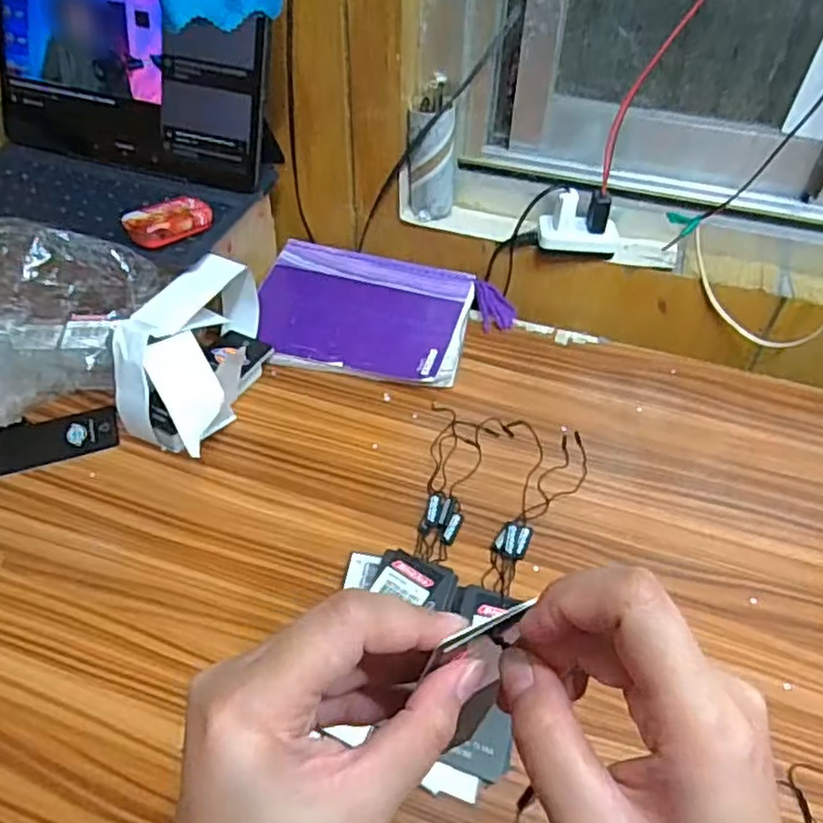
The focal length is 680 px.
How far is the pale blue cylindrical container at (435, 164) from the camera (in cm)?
63.1
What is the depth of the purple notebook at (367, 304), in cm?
65.0
